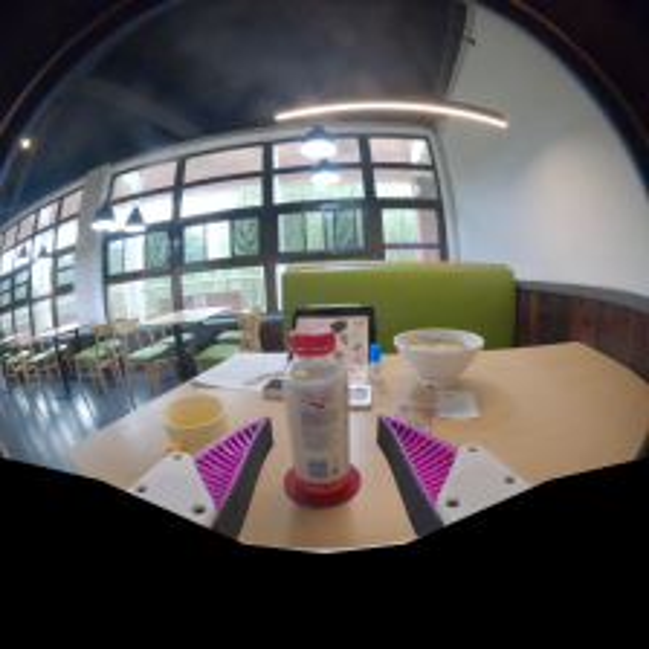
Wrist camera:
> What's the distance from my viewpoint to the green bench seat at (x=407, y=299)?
Roughly 123.3 centimeters from the viewpoint.
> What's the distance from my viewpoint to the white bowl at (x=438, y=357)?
Roughly 42.1 centimeters from the viewpoint.
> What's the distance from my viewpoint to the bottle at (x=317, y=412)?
Roughly 19.5 centimeters from the viewpoint.
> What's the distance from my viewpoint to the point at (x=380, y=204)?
Roughly 271.5 centimeters from the viewpoint.
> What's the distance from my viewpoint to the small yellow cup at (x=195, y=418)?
Roughly 29.4 centimeters from the viewpoint.
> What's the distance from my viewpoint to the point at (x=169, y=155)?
Roughly 233.7 centimeters from the viewpoint.
